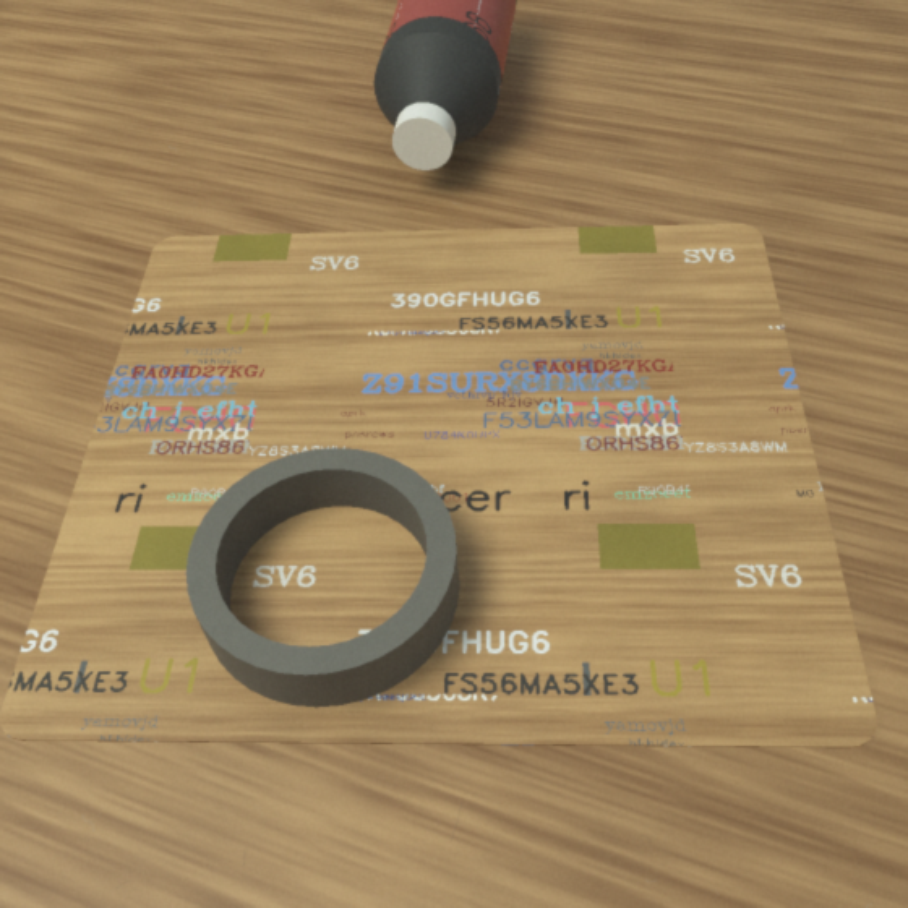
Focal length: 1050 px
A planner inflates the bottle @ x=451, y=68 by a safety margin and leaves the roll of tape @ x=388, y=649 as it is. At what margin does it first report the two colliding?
~19 cm
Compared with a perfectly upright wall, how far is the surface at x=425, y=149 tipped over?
~0 degrees
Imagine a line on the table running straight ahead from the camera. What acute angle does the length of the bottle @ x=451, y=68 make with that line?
~11 degrees
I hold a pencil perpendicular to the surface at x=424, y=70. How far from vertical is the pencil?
~33 degrees
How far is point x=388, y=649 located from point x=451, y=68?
~31 cm
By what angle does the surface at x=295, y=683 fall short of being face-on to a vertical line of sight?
~90 degrees
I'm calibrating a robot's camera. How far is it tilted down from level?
~51 degrees
